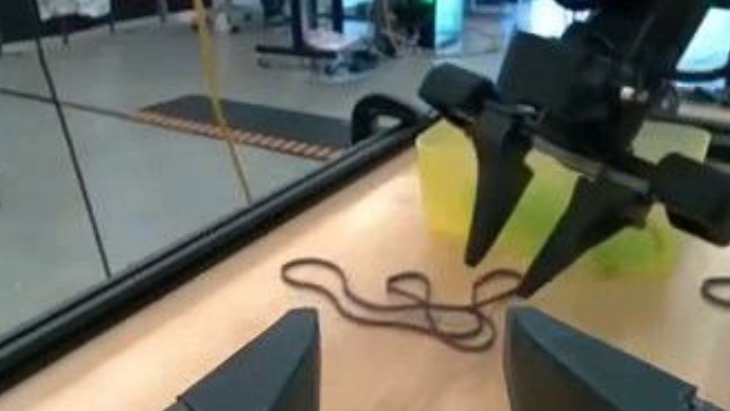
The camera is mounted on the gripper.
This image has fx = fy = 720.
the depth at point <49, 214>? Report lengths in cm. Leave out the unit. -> 260.1
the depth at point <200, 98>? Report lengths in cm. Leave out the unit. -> 386.6
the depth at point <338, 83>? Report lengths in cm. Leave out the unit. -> 416.4
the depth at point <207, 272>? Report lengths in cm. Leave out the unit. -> 47.5
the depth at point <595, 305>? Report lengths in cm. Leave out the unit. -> 43.3
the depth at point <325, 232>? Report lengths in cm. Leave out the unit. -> 53.1
